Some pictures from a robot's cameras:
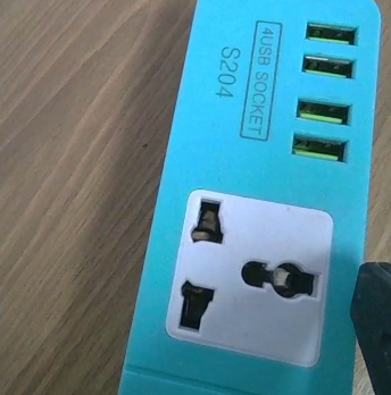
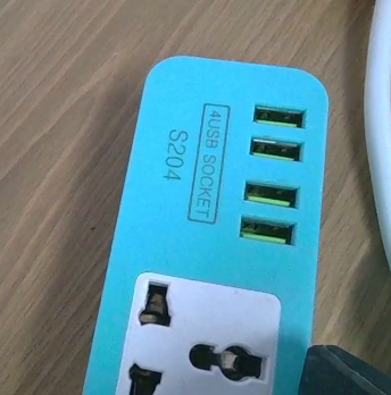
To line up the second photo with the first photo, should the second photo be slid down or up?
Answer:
up
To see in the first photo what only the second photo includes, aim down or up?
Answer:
up
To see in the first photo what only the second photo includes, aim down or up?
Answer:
up
